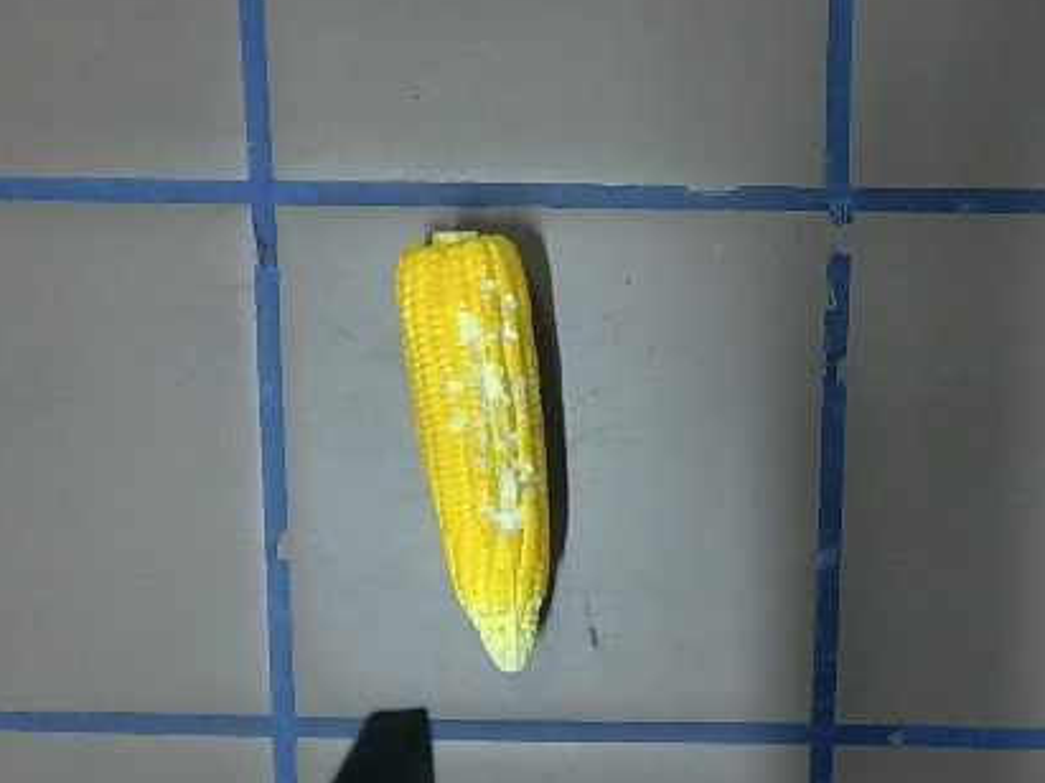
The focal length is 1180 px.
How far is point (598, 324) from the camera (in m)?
0.497
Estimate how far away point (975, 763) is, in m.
0.527
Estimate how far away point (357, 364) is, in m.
0.501
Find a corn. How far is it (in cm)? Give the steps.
Position in the image: (461, 285)
Edges: (454, 232), (514, 668)
Size in pixels = √((514 − 454)² + (668 − 232)²) = 440 px
True size ≈ 18.8 cm
Depth = focal length × true size / size in pixels = 1180 × 18.8 / 440 = 50.4 cm
